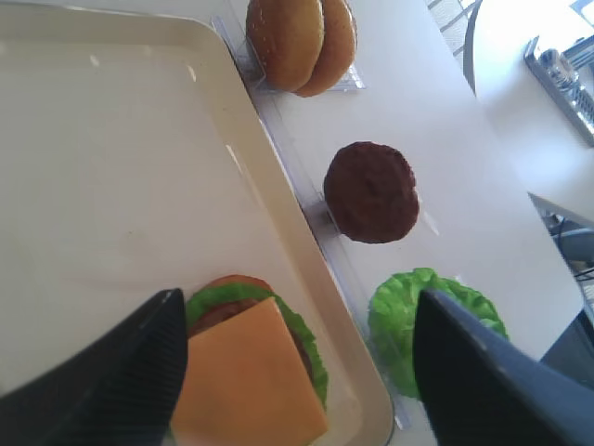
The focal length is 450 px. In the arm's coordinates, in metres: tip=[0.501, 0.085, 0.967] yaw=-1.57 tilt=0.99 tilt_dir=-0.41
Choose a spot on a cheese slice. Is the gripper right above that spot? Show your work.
Cheese slice: pixel (248, 394)
Going straight down, the gripper lands at: (124, 389)
Error right in the picture ≈ 0.056 m
Error up in the picture ≈ -0.005 m
Picture right, in the arm's axes = (cos(yaw), sin(yaw)) = (cos(-1.57), sin(-1.57)) = (0.001, -1.000)
Picture up, in the arm's axes = (-sin(yaw), cos(yaw)) = (1.000, 0.001)
Move = error right × picture right + error up × picture up = 0.056 × (0.001, -1.000) + (-0.005) × (1.000, 0.001) = (-0.005, -0.056) m
Goal = tip + move = (0.501, 0.085) + (-0.005, -0.056) = (0.496, 0.029) m
Length of the move = √((-0.005)² + (-0.056)²) = 0.056 m
Lined up (within 0.02 m)? 0.056 ≥ 0.02, so no
